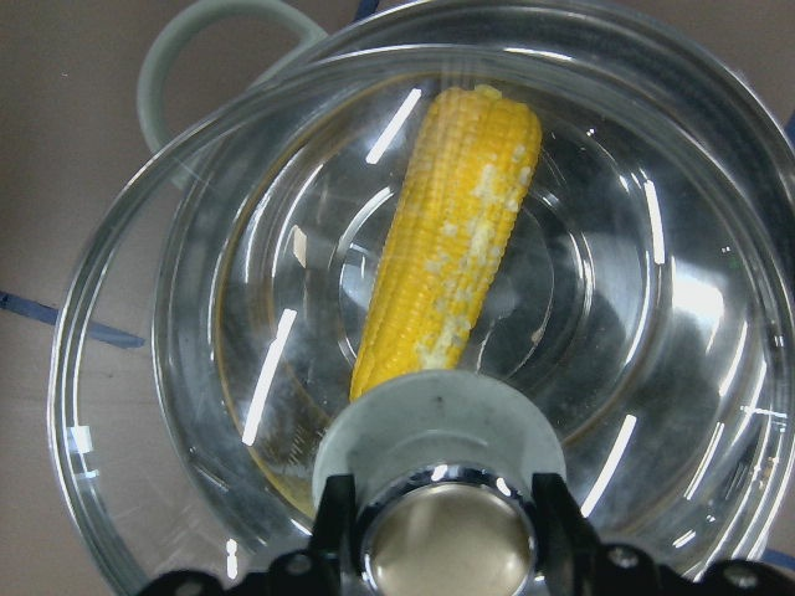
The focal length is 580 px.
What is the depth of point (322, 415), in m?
0.273
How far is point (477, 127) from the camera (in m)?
0.226
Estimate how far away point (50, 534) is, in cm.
36.1
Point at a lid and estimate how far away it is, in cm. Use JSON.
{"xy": [636, 316], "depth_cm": 28.0}
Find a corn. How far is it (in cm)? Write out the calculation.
Pixel: (473, 160)
Edges: (389, 233), (498, 268)
Size in the image = √((498 - 389)² + (268 - 233)²) = 114 px
Real size ≈ 4.9 cm
Depth = focal length · real size / size in the image = 580 · 4.9 / 114 = 24.9 cm
